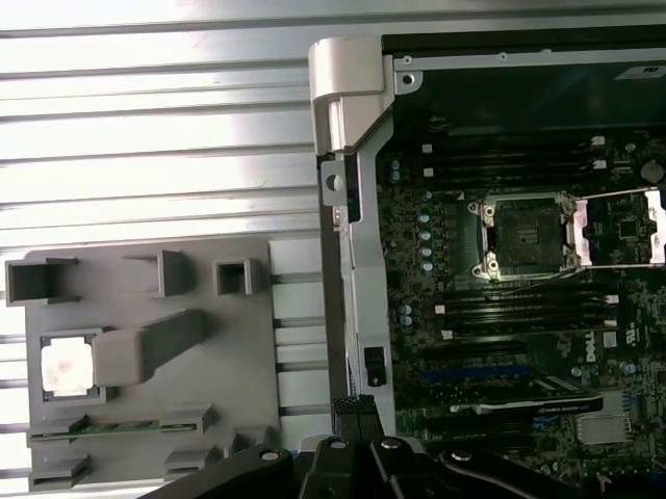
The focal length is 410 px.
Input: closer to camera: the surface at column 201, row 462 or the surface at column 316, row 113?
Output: The surface at column 316, row 113
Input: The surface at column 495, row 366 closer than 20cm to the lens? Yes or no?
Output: No
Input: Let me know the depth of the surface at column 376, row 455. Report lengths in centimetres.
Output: 11.0cm
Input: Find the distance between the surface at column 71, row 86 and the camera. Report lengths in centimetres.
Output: 37.7cm
